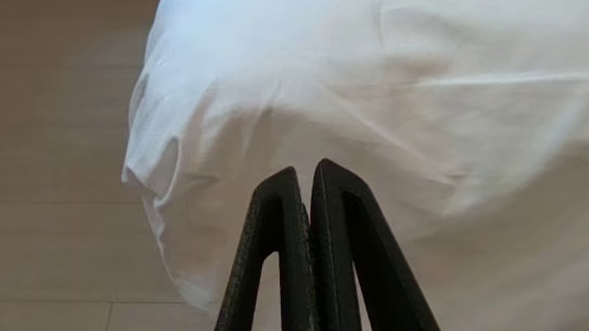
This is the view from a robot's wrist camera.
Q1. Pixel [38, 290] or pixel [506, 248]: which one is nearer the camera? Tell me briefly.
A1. Out of pixel [38, 290] and pixel [506, 248], closest to the camera is pixel [506, 248].

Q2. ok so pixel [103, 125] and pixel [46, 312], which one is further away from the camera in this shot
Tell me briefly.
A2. Between pixel [103, 125] and pixel [46, 312], the more distant from the lens is pixel [103, 125].

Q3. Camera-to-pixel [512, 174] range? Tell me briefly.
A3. Measured from the camera, pixel [512, 174] is 39.7 centimetres away.

